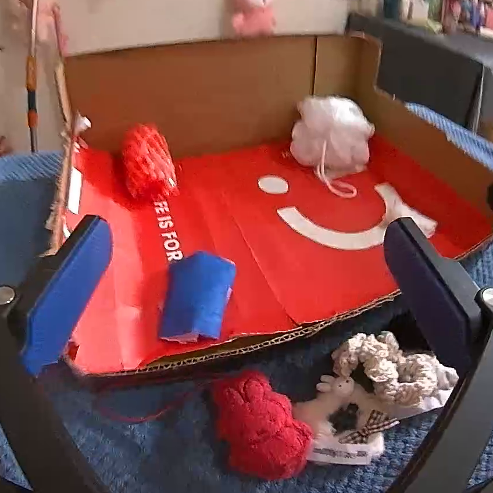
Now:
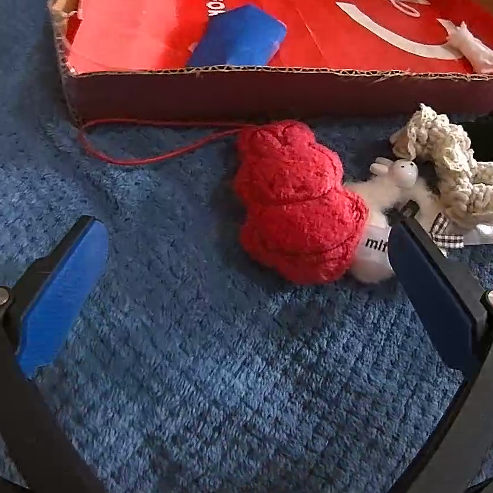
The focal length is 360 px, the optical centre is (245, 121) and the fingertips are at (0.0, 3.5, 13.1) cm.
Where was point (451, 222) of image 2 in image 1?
[383, 415]
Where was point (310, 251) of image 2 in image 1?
[274, 466]
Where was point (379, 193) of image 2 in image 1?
[324, 405]
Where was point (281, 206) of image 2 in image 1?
[250, 445]
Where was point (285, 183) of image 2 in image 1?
[250, 431]
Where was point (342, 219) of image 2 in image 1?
[292, 445]
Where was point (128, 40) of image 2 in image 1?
[109, 316]
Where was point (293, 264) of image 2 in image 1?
[266, 473]
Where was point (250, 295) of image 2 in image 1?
[244, 489]
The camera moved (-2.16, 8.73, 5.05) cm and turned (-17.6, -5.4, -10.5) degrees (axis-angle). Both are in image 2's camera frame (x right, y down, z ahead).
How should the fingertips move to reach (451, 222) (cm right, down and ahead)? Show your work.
Match in image 1: (383, 415)
Lens distortion: large, but it mostly cancels out here
Without the rotation = (383, 415) rotated by (17.6, 5.4, 10.5) degrees = (355, 289)
Shift in x = 355 - 451 = -96 px
Pixels from centre = 355 - 245 = 110 px
Depth = (focal length × move right - pixels from centre × move ahead) / shift = (360 × (-2.16) - 110 × 5.05) / (-96) = (-777.6 - 555.5) / (-96) = -1333.1 / (-96) = 13.9 cm
Right of the camera ≈ 9.3 cm
Down from the camera ≈ 4.6 cm
From the fingertips = (right, down, depth) - fingertips = (9.3, 4.6, 13.9) - (0.0, 3.5, 13.1) = (9.3, 1.1, 0.8) cm
Is that point where the fingertips would close? no
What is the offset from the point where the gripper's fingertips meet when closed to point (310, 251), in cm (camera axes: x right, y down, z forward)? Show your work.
Match in image 1: (274, 466)
Lens distortion: too large to triangulate
Depth by eye ≈ 11.1 cm
Right of the camera ≈ 2.1 cm
Down from the camera ≈ 4.2 cm
From the fingertips = (right, down, depth) - fingertips = (2.1, 4.2, 11.1) - (0.0, 3.5, 13.1) = (2.1, 0.7, -2.0) cm
Is that point where the fingertips would close? maybe
